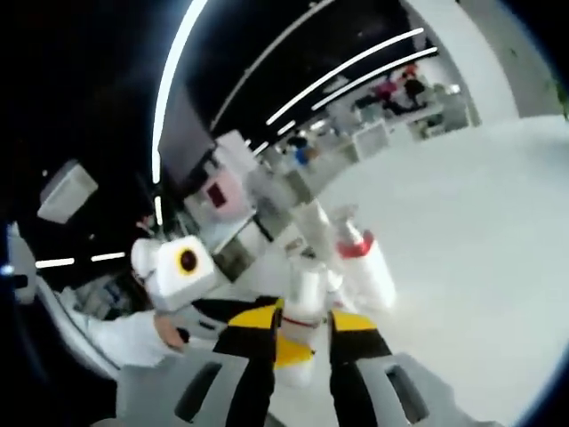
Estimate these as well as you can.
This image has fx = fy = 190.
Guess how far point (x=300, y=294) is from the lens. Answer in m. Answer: Roughly 0.122 m.
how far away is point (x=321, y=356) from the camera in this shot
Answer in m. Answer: 0.229 m, roughly.
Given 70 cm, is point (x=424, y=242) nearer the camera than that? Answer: yes
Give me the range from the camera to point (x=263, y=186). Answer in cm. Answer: It's roughly 397.9 cm from the lens.
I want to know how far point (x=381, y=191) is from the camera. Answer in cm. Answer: Close to 58.5 cm.
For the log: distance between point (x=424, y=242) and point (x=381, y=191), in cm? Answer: Roughly 32.4 cm.
